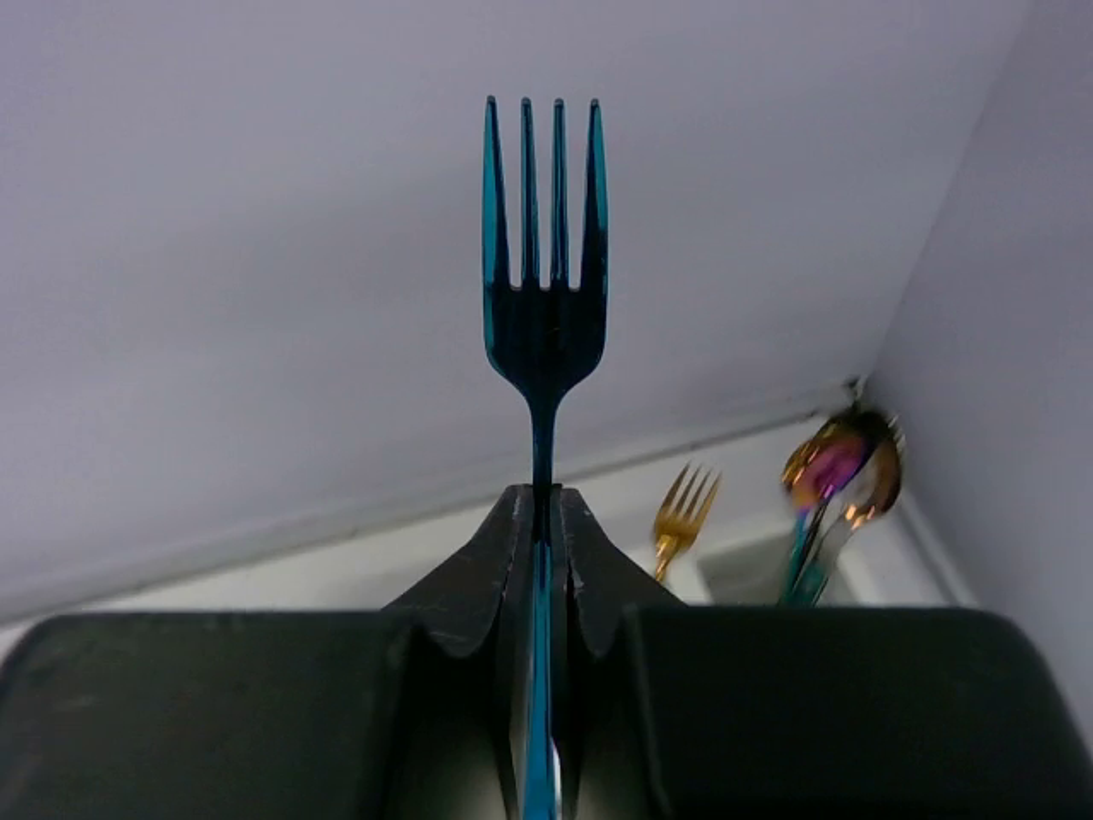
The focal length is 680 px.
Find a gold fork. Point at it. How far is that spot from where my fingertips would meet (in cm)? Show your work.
Where the fingertips would meet: at (540, 501), depth ≈ 14.9 cm
Gold fork: at (680, 516), depth ≈ 35.6 cm
Forward = object depth - fingertip depth = 35.6 - 14.9 = 20.7 cm
Right of the fingertips ≈ 7.4 cm
Down from the fingertips ≈ 3.7 cm
Distance = √(forward² + right² + down²) = √(20.7² + 7.4² + 3.7²) = 22.3 cm
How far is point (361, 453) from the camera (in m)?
0.526
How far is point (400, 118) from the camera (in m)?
0.319
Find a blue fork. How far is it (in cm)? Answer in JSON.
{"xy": [543, 332], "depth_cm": 14.4}
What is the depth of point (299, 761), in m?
0.032
